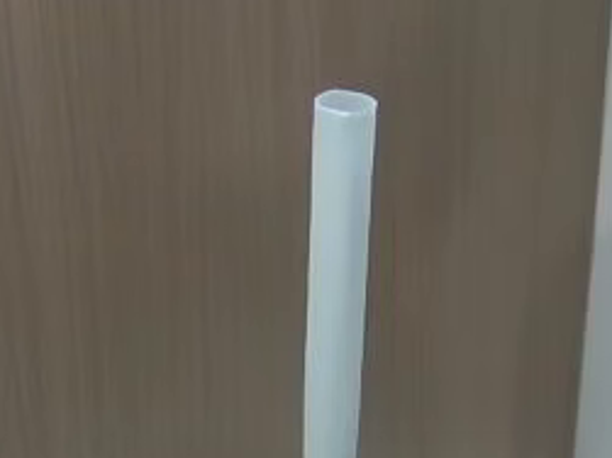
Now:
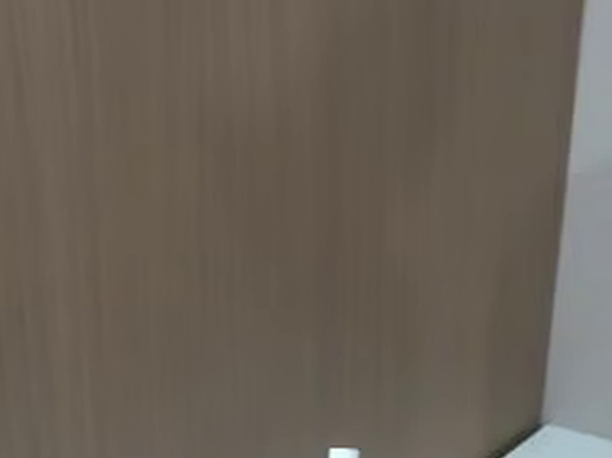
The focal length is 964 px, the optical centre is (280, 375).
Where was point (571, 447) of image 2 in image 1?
out of view
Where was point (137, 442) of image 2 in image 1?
out of view
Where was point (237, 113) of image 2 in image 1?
[242, 188]
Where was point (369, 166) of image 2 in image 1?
[382, 232]
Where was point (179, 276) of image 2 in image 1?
[183, 351]
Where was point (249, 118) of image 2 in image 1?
[255, 192]
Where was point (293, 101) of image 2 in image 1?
[301, 172]
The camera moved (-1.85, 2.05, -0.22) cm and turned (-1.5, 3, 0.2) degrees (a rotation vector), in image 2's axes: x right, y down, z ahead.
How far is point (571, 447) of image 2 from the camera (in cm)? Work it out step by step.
Match in image 1: out of view, so can't triangulate
Estimated depth ≈ 70.8 cm
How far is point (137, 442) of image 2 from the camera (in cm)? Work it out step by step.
Match in image 1: out of view, so can't triangulate
Estimated depth ≈ 38.9 cm
